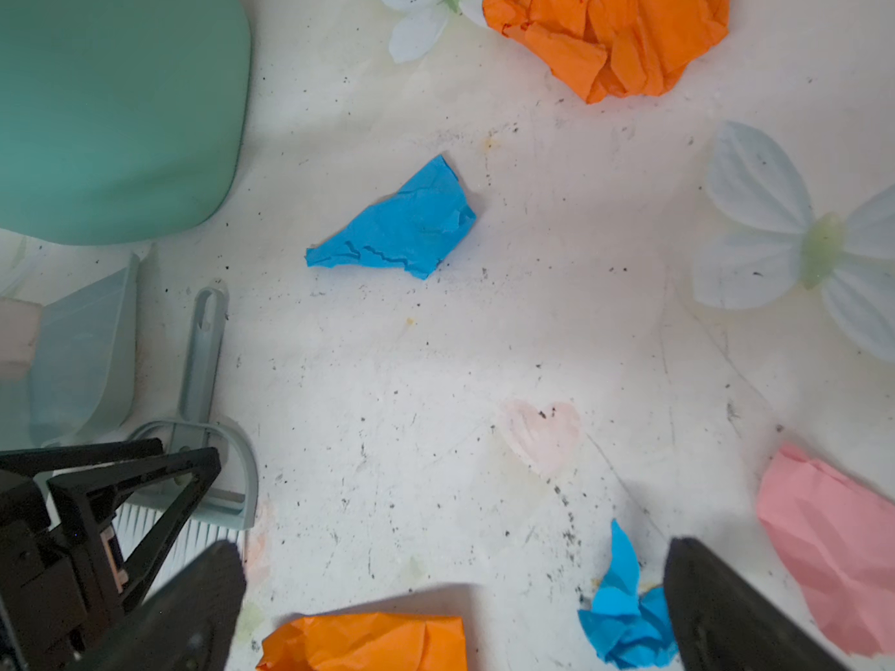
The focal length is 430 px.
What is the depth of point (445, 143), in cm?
25.0
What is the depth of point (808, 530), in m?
0.164
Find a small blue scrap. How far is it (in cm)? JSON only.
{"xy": [407, 232], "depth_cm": 23.8}
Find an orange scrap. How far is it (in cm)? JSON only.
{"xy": [614, 21], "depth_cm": 21.8}
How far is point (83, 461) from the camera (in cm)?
22.2
